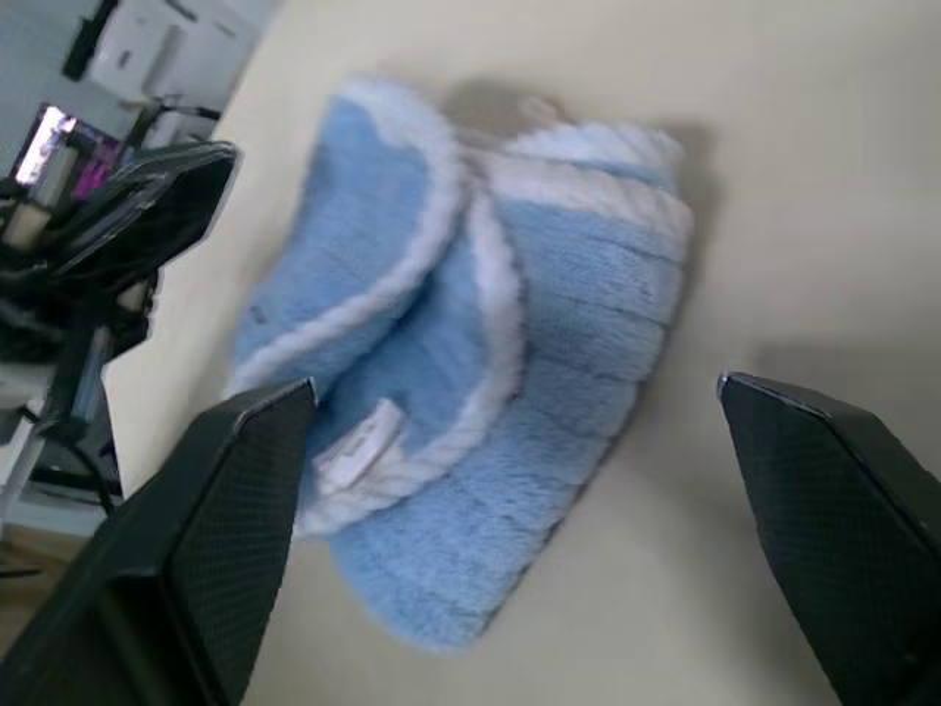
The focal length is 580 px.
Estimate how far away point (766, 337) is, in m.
0.101
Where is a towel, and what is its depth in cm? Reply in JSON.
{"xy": [472, 297], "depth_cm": 12.7}
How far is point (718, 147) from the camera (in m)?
0.117
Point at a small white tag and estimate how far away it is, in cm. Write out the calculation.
Position in the image: (350, 456)
Opposite edges: (317, 486), (401, 410)
Size in the image = √((401 − 317)² + (486 − 410)²) = 113 px
Actual size ≈ 2.7 cm
Depth = focal length × actual size ÷ size in the image = 580 × 2.7 ÷ 113 = 13.9 cm
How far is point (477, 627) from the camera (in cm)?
12.2
